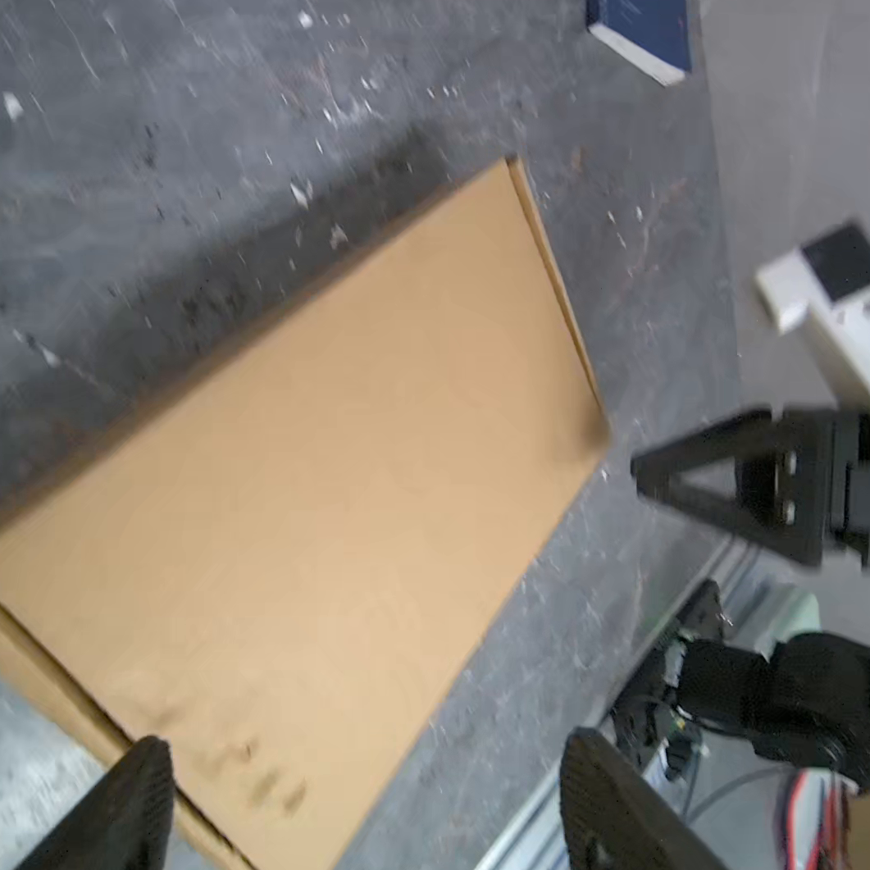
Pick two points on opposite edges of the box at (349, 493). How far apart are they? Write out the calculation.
Physical size ≈ 27.8 cm
Edges: (103, 760), (556, 270)
Apparent size = sqrt((556 - 103)^2 + (760 - 270)^2) = 667 px
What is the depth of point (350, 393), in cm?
21.1
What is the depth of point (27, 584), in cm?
14.5
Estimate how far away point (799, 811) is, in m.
0.717
